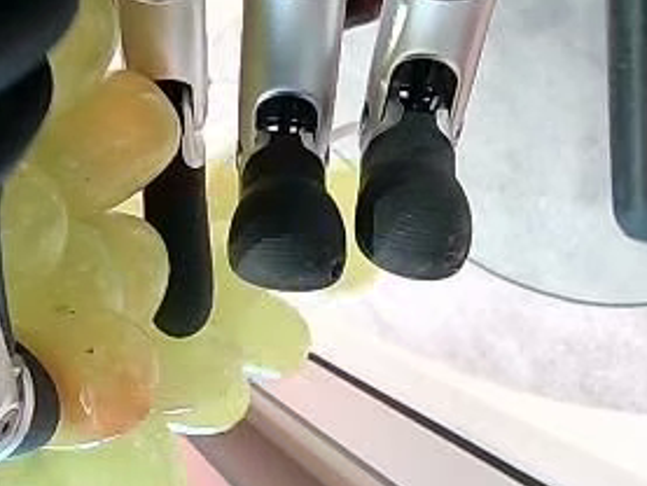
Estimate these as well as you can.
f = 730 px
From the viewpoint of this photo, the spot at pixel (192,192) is 144 millimetres away.
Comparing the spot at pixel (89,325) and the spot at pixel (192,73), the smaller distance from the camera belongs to the spot at pixel (89,325).
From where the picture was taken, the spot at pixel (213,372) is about 158 millimetres away.
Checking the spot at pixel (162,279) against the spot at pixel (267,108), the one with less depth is the spot at pixel (162,279).
